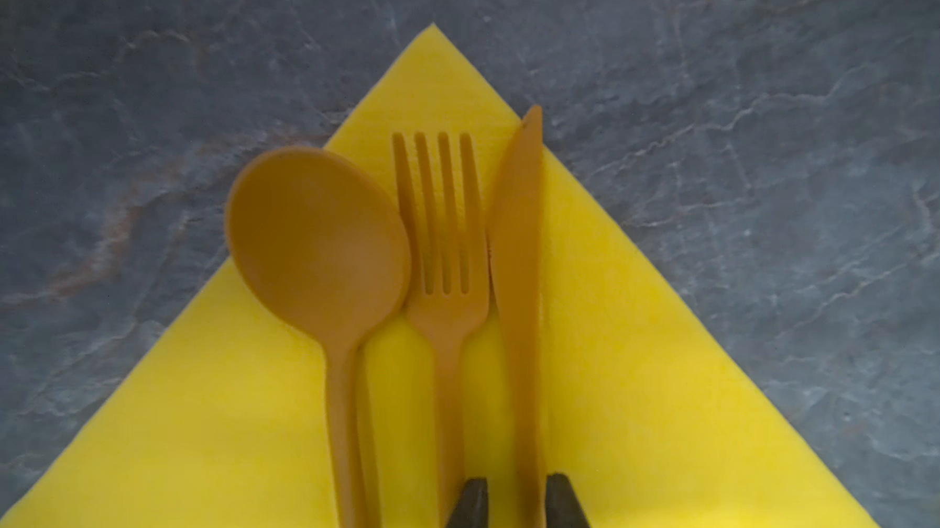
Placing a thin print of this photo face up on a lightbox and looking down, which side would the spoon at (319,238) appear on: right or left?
left
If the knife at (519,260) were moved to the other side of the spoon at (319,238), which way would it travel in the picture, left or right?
left
